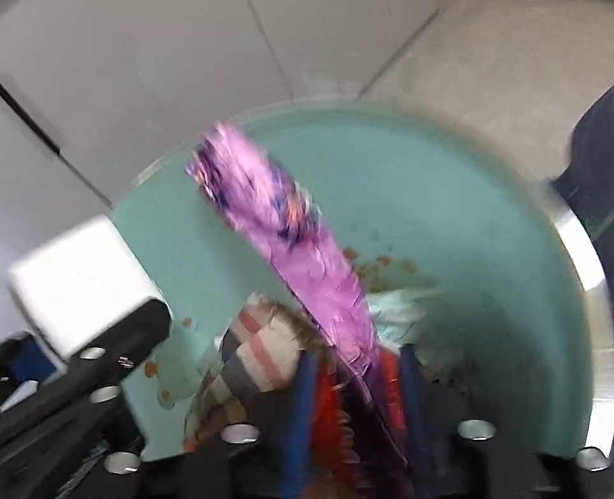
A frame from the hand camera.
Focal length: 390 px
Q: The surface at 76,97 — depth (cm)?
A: 43.1 centimeters
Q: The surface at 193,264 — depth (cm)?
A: 21.9 centimeters
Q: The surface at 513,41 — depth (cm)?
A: 101.5 centimeters
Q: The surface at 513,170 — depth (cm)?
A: 11.4 centimeters
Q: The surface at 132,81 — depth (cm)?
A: 49.0 centimeters
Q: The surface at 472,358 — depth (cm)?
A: 20.0 centimeters
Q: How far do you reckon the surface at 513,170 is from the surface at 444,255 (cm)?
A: 9.0 centimeters
